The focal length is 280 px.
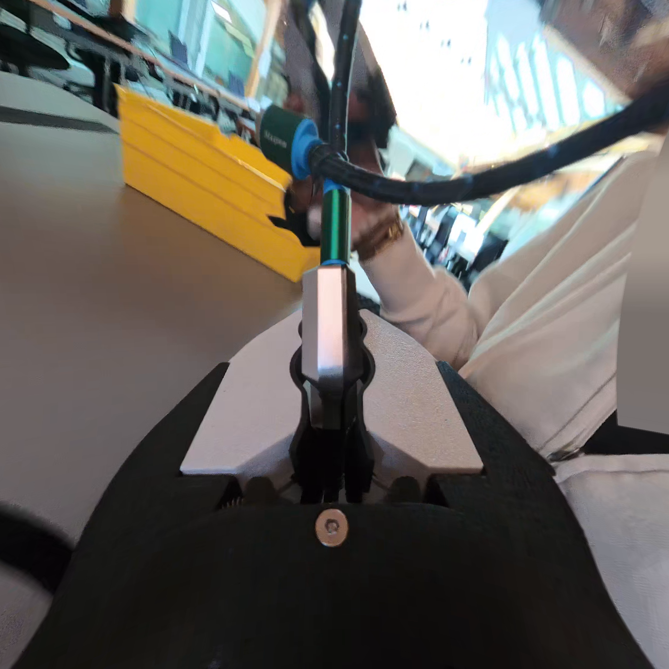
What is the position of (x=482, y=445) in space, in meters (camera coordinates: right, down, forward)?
(0.036, 0.027, 0.067)

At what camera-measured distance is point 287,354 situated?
0.097 meters

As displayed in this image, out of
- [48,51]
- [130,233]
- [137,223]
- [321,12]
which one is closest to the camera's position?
[321,12]

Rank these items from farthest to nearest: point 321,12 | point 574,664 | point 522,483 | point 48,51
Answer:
point 48,51, point 321,12, point 522,483, point 574,664

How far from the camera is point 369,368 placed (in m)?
0.093

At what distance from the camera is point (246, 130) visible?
385.0 cm

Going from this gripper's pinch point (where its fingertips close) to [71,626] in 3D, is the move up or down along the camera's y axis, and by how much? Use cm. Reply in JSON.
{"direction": "down", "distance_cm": 5.3}

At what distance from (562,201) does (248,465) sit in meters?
4.861

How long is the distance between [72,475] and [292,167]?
0.529 ft

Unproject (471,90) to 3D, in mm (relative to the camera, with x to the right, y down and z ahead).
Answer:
(1977, -3506, 4037)

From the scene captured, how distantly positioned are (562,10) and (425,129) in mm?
1750

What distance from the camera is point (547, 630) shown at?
3.9cm

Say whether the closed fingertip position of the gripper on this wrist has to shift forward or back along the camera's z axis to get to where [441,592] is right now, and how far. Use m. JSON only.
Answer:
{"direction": "back", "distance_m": 0.102}

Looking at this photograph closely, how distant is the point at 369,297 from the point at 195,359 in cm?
30.4

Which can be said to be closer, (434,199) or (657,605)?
(434,199)

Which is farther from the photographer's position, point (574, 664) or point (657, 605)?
point (657, 605)

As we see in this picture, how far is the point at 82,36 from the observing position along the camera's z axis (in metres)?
1.678

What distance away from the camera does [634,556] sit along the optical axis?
0.137 meters

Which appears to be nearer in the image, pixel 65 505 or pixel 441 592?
pixel 441 592

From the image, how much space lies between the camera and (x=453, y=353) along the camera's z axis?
34.3 cm

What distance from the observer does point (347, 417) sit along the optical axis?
0.093 m

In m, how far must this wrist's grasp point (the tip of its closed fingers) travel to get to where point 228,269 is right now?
0.238

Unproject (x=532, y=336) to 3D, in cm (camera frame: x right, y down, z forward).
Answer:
(17.2, 0.2, 24.5)

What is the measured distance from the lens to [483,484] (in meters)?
0.060

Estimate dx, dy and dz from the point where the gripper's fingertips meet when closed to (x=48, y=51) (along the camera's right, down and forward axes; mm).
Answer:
(-1954, -1921, 1773)

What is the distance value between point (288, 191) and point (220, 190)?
0.158 metres

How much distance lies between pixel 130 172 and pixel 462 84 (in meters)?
5.400
